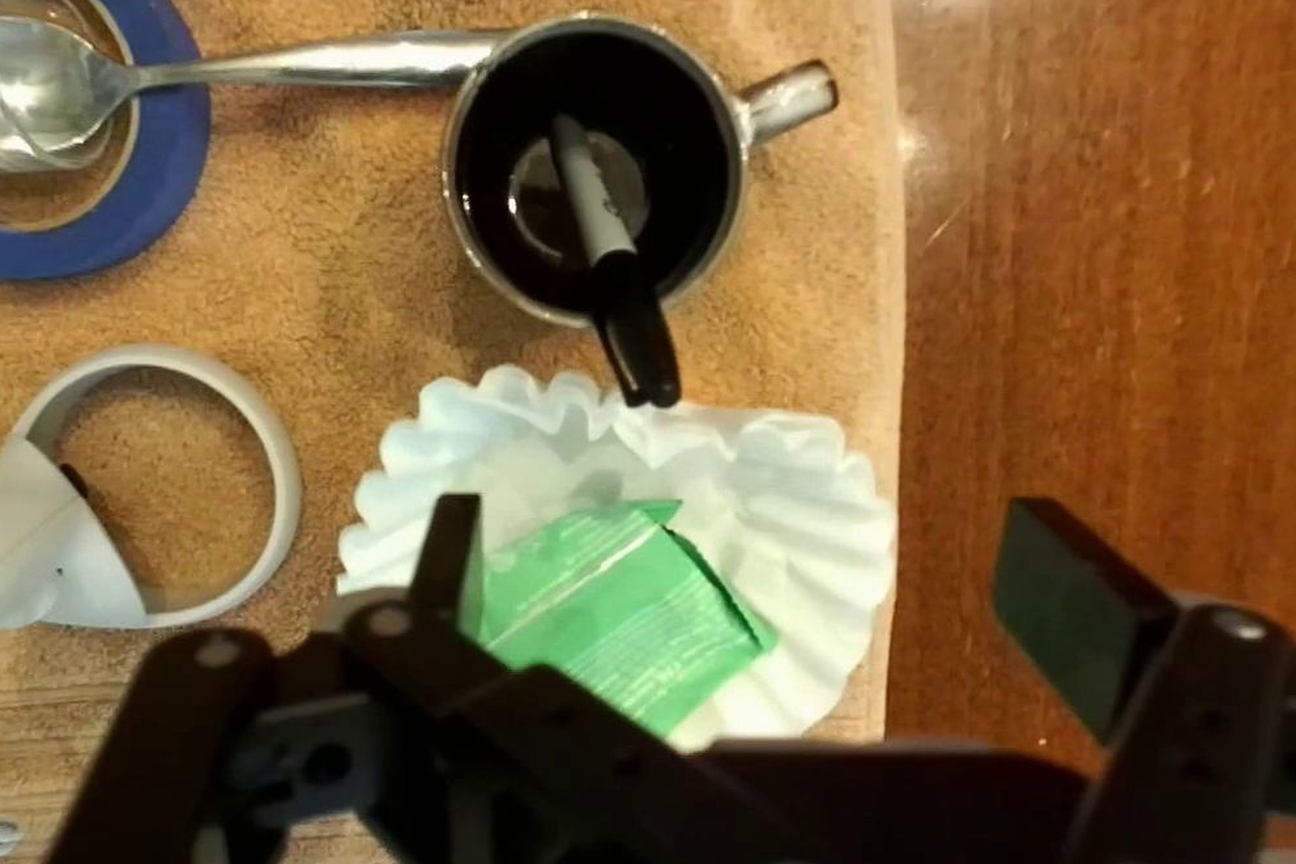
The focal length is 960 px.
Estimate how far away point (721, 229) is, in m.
0.233
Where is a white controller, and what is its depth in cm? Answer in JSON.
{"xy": [26, 541], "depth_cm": 24.8}
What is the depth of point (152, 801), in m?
0.086
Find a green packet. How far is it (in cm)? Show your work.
Pixel: (627, 607)
Edges: (541, 526), (685, 719)
Size in the image = √((685 - 541)² + (719 - 526)²) = 241 px
Physical size ≈ 7.6 cm
Depth = focal length · physical size / size in the image = 960 · 7.6 / 241 = 30.3 cm
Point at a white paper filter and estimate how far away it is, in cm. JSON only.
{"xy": [796, 541], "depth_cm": 31.1}
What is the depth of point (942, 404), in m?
0.330
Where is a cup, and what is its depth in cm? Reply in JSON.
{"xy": [699, 136], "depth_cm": 24.4}
